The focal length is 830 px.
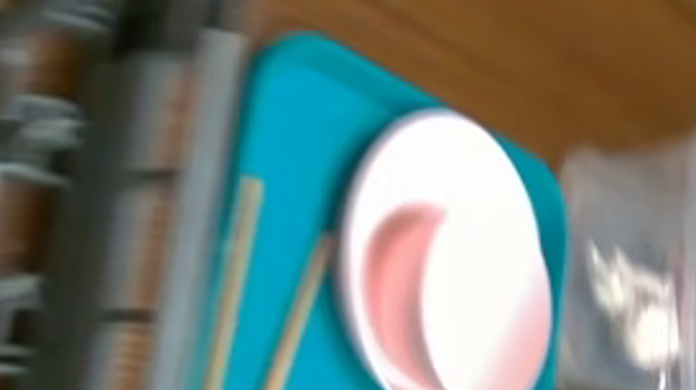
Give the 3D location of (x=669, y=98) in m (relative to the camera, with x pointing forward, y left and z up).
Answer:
(0.794, -0.289, 0.089)

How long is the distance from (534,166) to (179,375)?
381mm

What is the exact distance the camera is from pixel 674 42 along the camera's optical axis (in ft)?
2.650

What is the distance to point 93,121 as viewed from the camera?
13.10 inches

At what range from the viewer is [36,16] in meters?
0.336

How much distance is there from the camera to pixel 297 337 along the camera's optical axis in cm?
44.1

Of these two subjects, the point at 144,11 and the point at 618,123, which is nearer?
the point at 144,11

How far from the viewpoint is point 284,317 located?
0.439m

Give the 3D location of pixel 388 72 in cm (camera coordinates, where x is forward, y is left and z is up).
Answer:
(51.7, -2.3, 7.6)

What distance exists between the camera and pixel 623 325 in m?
0.645

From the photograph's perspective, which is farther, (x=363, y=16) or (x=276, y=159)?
(x=363, y=16)

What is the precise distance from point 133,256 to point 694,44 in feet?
2.313

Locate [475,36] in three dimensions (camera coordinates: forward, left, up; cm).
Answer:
(58.5, -8.6, 10.9)

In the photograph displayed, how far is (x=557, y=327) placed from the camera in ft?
1.968

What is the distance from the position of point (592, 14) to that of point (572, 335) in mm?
263

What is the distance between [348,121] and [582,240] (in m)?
0.246

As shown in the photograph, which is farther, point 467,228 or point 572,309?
point 572,309

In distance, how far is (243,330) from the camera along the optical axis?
419 mm

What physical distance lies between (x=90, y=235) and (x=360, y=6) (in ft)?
0.836

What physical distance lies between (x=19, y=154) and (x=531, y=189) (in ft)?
1.247

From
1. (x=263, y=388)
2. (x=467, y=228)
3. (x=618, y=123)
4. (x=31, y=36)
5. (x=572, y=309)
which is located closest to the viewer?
(x=31, y=36)

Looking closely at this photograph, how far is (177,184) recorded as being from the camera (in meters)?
0.283

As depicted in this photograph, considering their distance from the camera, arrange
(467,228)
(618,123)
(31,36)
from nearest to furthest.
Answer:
(31,36) < (467,228) < (618,123)
